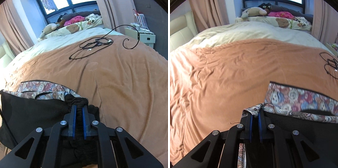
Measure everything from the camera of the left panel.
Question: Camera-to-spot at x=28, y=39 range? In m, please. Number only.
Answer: 0.995

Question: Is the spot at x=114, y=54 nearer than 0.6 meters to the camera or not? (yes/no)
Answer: Yes

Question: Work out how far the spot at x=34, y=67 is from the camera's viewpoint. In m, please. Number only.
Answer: 0.472

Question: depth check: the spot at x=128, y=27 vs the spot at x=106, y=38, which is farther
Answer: spot at x=128, y=27

